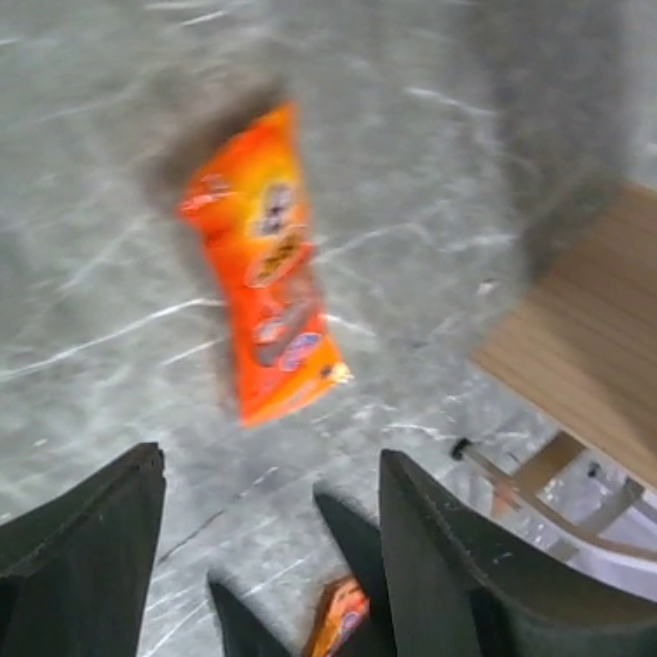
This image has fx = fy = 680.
(1) Is the separation between the orange pack located at (243, 201) and the tool tip below 380 mm? Return a boolean.
Solution: True
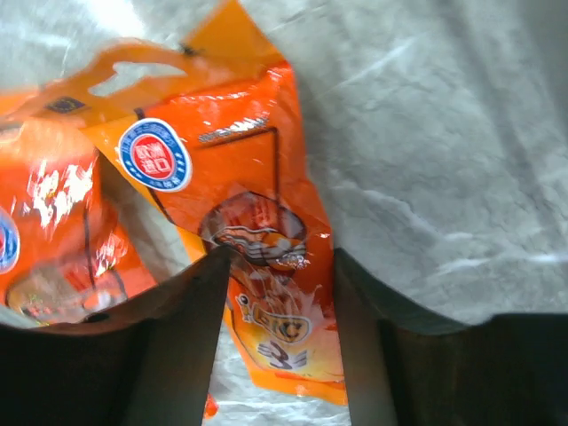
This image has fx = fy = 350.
(2) Is the separation between the orange pack located at (206, 139) and the tool tip below 30 mm? Return a boolean.
Solution: False
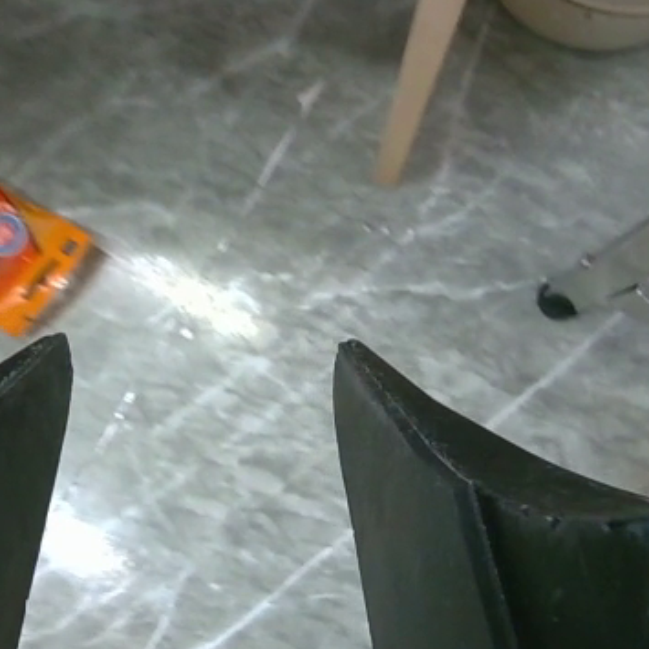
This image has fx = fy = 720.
(3) Is the separation between the orange pack located at (11, 253) and the tool tip below 150 mm? Return a boolean.
Solution: False
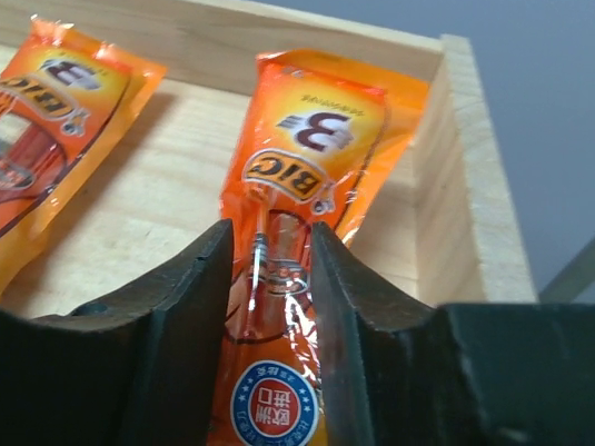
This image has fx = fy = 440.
(4) Is the separation between the orange pack located at (6, 157) and the tool tip below 240 mm? Return a boolean.
Solution: True
